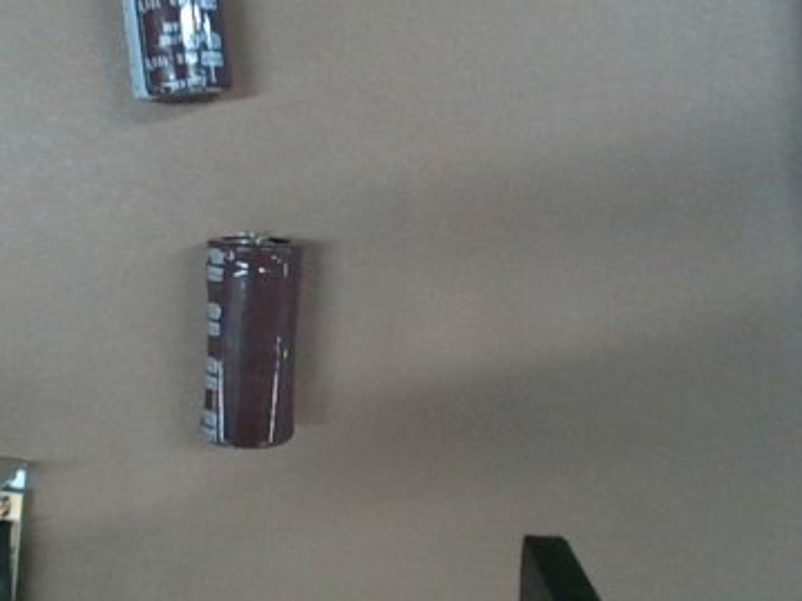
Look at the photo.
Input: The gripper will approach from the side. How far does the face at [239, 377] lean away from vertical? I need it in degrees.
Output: ~87 degrees.
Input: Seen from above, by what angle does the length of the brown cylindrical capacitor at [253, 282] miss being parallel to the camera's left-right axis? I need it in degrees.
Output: ~87 degrees.
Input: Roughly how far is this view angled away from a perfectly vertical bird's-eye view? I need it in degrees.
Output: ~11 degrees.
